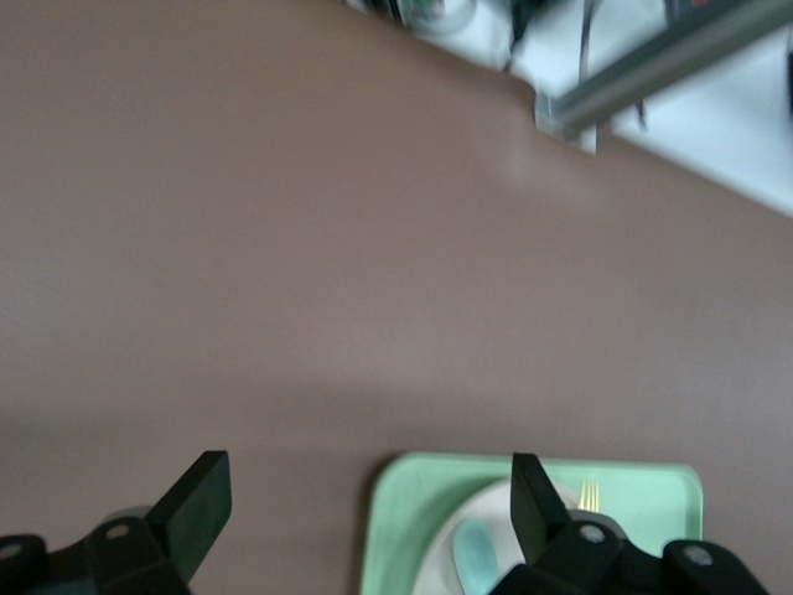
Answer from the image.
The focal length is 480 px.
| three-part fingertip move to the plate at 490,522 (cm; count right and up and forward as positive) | [8, -13, 20] |
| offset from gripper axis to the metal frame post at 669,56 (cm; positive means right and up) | [21, 23] |
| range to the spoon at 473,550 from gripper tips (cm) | 24 |
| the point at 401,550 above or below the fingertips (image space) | below |
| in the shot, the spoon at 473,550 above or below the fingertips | below |
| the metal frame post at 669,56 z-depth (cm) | 35 |
